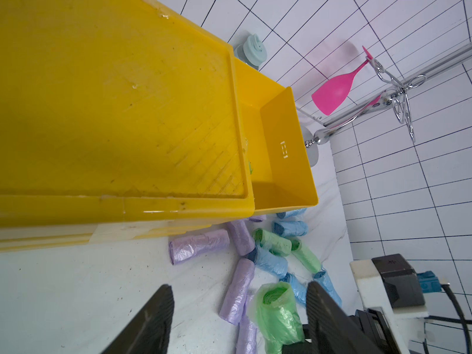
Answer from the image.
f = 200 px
The in-plane displacement between the gripper axis and the light green roll @ (273, 312) amounts to 4.0 cm right and 12.4 cm down.
The forward distance from the fingertips along the approach axis to the light green roll @ (273, 312) is 6.3 cm.
